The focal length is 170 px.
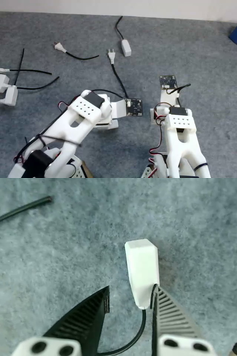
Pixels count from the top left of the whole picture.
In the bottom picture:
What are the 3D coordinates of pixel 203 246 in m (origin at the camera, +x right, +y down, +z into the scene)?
(0.067, -0.017, 0.133)

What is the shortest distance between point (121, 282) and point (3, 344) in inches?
7.04

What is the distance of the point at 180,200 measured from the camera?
0.410 ft

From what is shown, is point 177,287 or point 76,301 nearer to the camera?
point 177,287

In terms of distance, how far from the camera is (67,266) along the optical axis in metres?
0.158

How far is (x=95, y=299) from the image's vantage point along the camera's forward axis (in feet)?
0.376

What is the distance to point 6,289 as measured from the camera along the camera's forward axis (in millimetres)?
179

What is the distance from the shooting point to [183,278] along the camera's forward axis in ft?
0.473

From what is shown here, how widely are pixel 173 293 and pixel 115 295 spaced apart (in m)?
0.053

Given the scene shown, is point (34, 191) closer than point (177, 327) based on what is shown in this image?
No

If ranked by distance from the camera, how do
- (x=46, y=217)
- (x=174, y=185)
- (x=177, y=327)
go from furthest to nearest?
(x=46, y=217) → (x=174, y=185) → (x=177, y=327)

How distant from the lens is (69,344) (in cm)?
7.4

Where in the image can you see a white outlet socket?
[142,271]

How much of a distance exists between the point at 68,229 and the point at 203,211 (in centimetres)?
10.9

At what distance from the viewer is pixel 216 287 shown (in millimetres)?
142

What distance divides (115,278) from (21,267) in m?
0.095

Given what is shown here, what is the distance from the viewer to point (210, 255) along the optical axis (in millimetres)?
134

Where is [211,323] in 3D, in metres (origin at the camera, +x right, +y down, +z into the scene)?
(0.085, 0.051, 0.153)
